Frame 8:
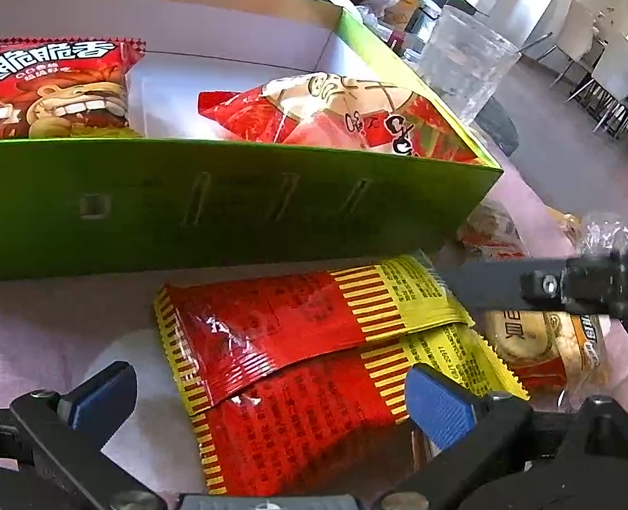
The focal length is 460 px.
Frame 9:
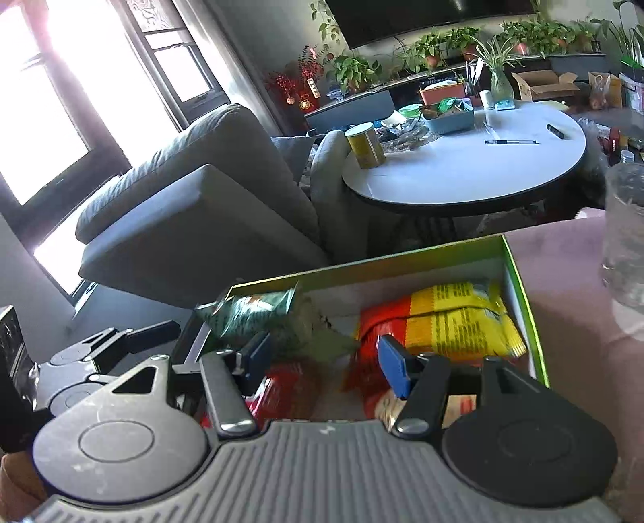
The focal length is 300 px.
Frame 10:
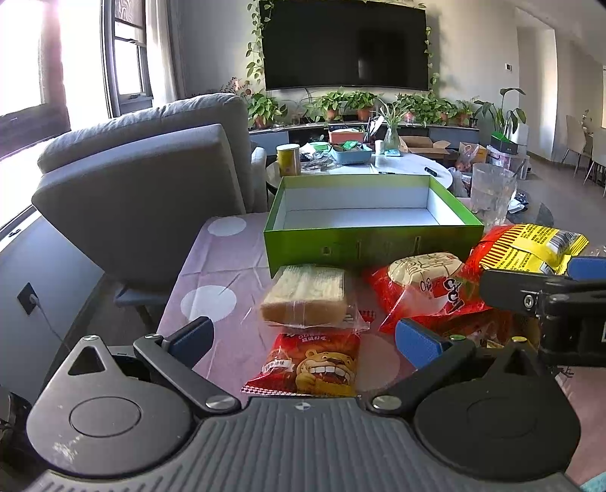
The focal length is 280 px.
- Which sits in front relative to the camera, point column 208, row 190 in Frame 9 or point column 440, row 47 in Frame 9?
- point column 208, row 190 in Frame 9
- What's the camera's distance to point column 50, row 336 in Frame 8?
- 14.7 centimeters
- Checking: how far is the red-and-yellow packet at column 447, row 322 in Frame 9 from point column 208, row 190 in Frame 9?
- 35.9 centimeters
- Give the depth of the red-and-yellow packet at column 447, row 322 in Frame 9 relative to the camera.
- 19.7 centimeters
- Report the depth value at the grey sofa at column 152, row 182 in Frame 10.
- 51.5 centimeters
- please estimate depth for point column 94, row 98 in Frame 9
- 94.5 centimeters
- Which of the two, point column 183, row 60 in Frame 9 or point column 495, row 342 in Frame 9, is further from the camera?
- point column 183, row 60 in Frame 9
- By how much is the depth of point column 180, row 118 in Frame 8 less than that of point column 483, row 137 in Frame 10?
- 211.4 centimeters
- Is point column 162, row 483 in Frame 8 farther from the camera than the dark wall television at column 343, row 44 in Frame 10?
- no
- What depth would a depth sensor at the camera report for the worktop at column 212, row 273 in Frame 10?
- 37.2 centimeters
